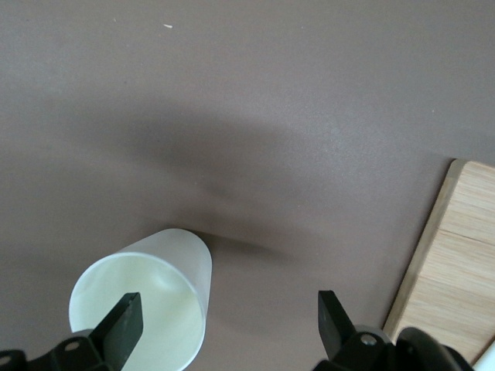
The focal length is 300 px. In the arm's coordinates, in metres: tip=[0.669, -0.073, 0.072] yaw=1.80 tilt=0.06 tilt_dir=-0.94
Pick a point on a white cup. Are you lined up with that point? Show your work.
White cup: at (172, 299)
Where the gripper would land: (239, 249)
Error right in the image: about -0.051 m
Error up in the image: about -0.034 m
Image right, in the arm's axes = (cos(yaw), sin(yaw)) = (cos(1.80), sin(1.80)) = (-0.227, 0.974)
Image up, in the arm's axes = (-sin(yaw), cos(yaw)) = (-0.974, -0.227)
Move = error right * image right + error up * image up = -0.051 * (-0.227, 0.974) + (-0.034) * (-0.974, -0.227) = (0.045, -0.042) m
New position = tip + move = (0.669, -0.073) + (0.045, -0.042) = (0.714, -0.115) m
Distance to move = sqrt(0.045^2 + (-0.042)^2) = 0.062 m
Lined up (within 0.02 m)? 0.062 >= 0.02, so no
